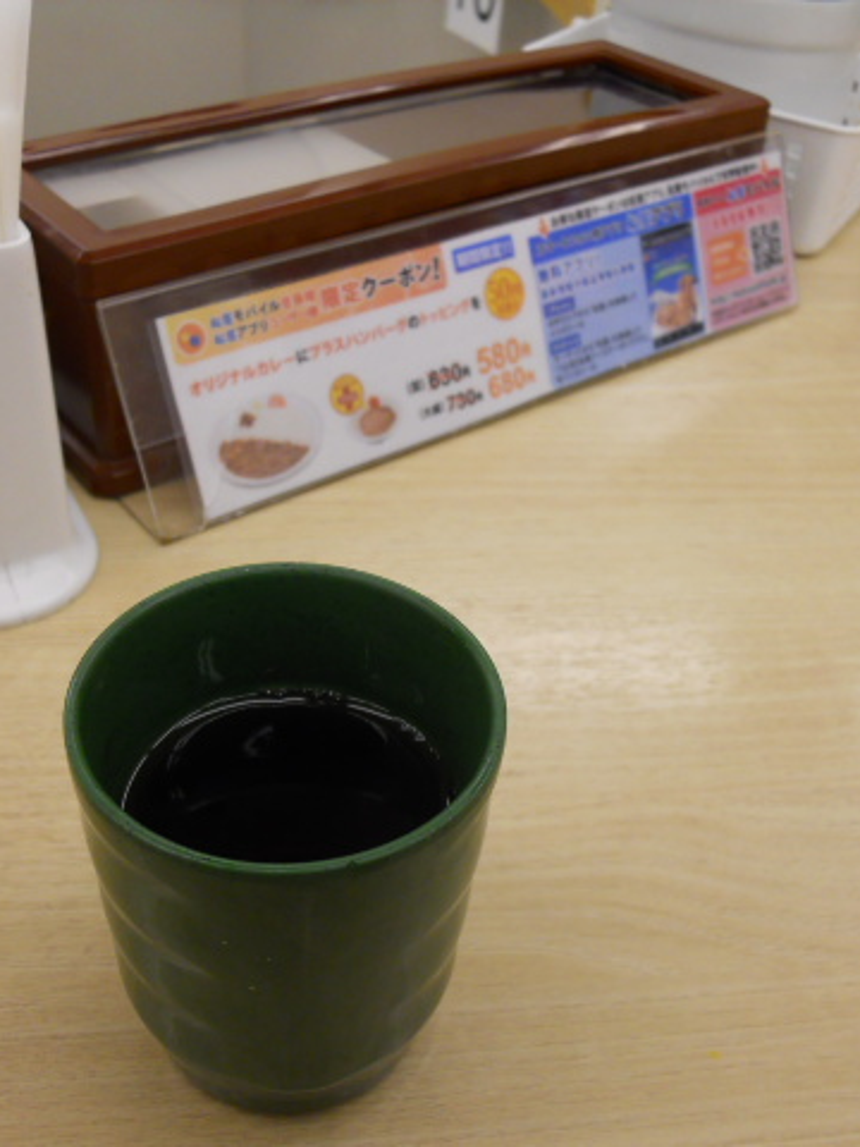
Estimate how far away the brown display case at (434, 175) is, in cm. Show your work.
Opposite edges: (34, 259), (768, 118)
Actual span ~ 29.3 cm
Apparent span = sqrt((768 - 34)**2 + (259 - 118)**2) = 747 px
Focal length ~ 1240 px
Depth = focal length * actual span / apparent span = 1240 * 29.3 / 747 = 48.6 cm
